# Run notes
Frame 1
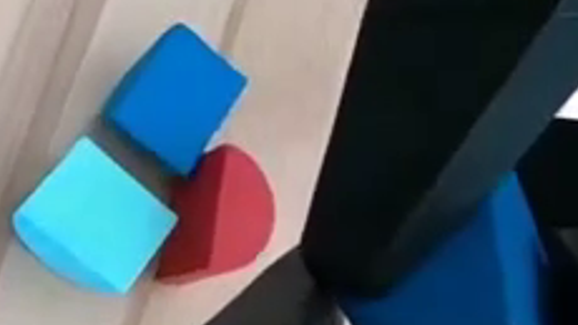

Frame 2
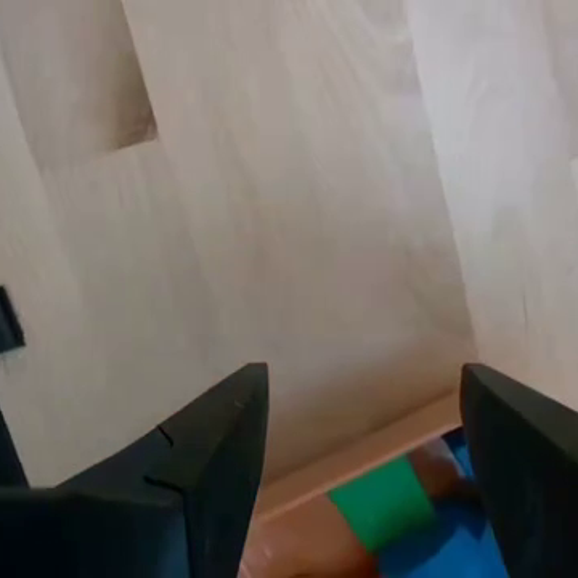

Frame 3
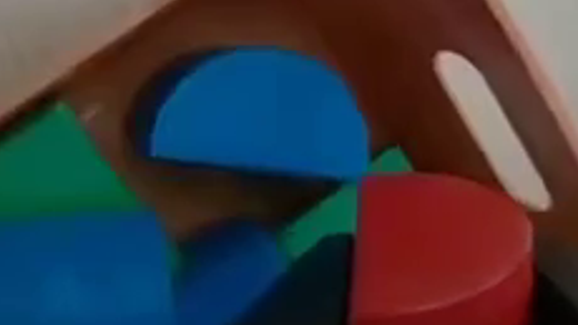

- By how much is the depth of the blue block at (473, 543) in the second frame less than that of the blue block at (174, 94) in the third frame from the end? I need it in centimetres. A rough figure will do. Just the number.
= 8
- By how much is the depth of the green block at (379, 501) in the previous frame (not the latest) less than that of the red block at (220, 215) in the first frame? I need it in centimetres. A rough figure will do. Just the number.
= 6
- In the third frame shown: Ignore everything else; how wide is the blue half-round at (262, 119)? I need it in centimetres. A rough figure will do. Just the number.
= 2
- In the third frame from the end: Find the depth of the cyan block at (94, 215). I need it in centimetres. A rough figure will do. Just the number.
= 22
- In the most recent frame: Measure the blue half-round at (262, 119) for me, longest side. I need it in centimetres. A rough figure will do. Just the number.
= 4
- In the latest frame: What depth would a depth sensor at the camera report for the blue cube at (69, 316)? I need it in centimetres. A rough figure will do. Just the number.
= 12
